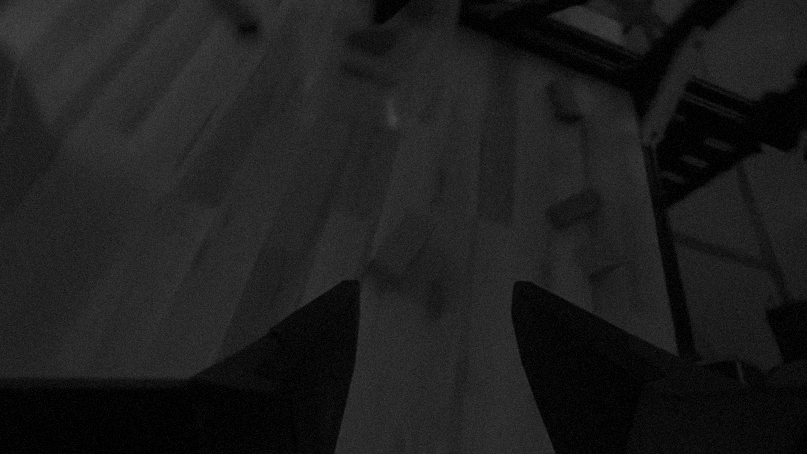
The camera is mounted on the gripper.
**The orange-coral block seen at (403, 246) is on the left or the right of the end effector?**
left

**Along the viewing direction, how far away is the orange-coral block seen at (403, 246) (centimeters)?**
33.4 cm

